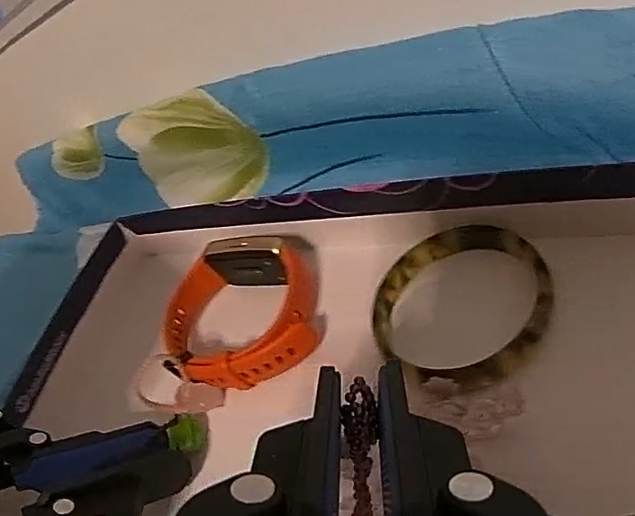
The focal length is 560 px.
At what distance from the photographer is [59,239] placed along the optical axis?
39.1 centimetres

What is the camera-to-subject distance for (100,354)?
0.258 m

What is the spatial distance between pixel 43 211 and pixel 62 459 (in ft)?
1.307

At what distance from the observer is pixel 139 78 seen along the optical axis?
1.128 ft

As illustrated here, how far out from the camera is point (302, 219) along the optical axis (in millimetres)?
225

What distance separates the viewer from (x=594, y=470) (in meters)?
0.125

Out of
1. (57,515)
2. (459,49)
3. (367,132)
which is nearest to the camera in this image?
(57,515)

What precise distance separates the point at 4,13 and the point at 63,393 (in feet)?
0.959

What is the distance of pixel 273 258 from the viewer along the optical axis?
0.217 meters

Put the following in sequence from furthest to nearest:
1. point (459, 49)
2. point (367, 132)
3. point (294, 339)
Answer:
point (367, 132) > point (459, 49) > point (294, 339)

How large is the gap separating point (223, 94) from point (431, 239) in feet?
0.545

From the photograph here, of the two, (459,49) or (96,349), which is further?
(96,349)

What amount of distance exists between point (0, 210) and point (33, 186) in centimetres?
26.1

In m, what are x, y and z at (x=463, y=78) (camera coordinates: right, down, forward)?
(0.061, -0.075, 0.218)

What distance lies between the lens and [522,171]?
0.545 feet

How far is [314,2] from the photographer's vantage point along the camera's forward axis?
0.245 metres

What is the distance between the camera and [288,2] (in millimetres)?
251

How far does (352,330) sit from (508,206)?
70mm

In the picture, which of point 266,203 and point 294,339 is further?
point 266,203

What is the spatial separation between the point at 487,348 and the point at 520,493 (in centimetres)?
9.8

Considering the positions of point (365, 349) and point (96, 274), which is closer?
point (365, 349)

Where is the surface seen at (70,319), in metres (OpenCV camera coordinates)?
(-0.128, 0.032, 0.265)

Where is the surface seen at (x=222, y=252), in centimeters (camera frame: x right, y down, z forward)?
(-4.0, -0.2, 22.7)
